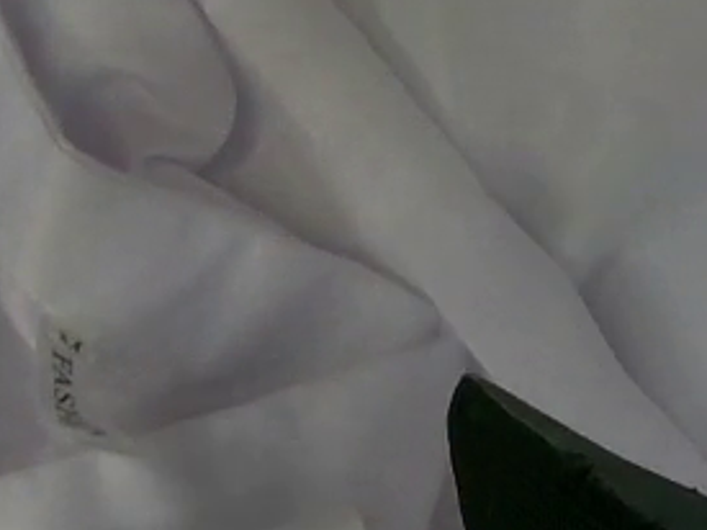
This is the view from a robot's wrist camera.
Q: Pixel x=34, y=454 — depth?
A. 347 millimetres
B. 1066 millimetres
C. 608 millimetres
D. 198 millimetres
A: D.
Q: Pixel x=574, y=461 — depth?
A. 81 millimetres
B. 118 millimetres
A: B.
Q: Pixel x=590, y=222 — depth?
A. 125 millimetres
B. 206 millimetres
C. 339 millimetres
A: B.
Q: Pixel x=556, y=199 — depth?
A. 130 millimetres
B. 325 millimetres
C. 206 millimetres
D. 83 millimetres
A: C.
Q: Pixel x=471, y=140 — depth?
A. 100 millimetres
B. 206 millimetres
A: B.
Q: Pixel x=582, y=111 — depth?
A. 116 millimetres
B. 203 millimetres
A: B.
